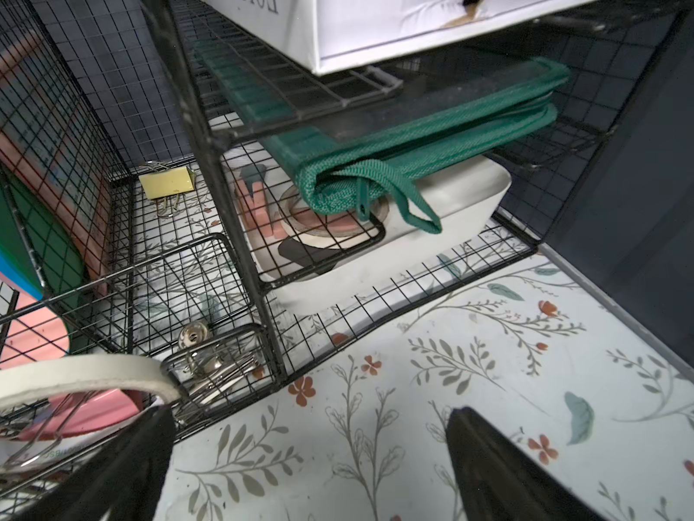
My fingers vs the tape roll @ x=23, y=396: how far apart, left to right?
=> left: 9.8 centimeters
